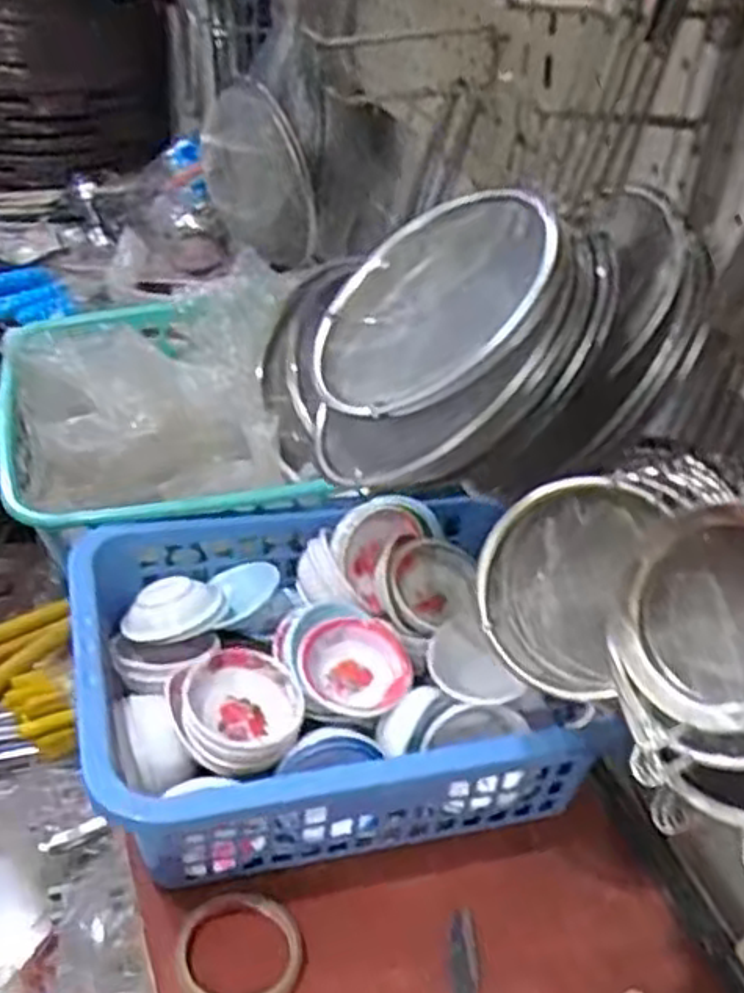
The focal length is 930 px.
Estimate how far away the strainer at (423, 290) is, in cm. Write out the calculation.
Opposite edges: (330, 404), (538, 197)
True size ~ 17.6 cm
Size in pixels = sqrt((538 - 330)**2 + (404 - 197)**2) = 293 px
Distance from the camera = focal length * true size / size in pixels = 930 * 17.6 / 293 = 55.9 cm
